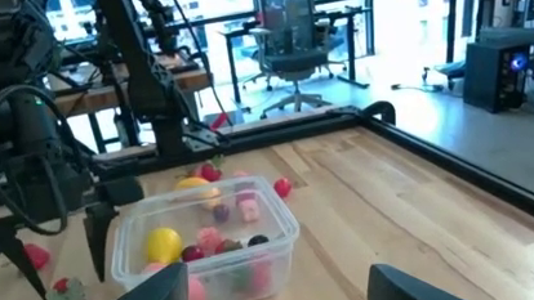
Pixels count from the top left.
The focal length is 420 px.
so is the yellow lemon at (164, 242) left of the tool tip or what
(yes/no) yes
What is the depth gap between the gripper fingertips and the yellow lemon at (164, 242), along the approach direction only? I'd say 30.8 cm.
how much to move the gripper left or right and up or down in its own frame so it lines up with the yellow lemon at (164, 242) You'd move 10.1 cm left and 13.0 cm down.
